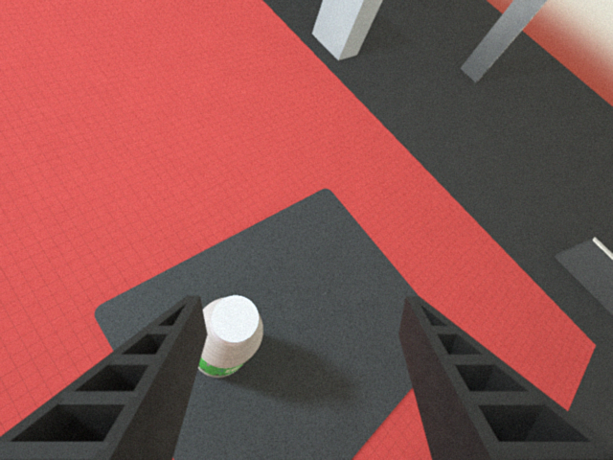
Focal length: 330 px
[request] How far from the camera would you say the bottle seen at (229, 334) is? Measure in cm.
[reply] 20.8 centimeters
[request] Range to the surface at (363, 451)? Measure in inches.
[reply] 12.1 inches
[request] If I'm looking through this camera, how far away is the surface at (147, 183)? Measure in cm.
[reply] 37.1 centimeters
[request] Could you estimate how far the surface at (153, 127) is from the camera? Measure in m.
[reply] 0.409 meters
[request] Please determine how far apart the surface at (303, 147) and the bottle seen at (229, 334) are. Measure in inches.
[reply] 12.8 inches
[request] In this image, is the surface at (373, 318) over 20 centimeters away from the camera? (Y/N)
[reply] Y
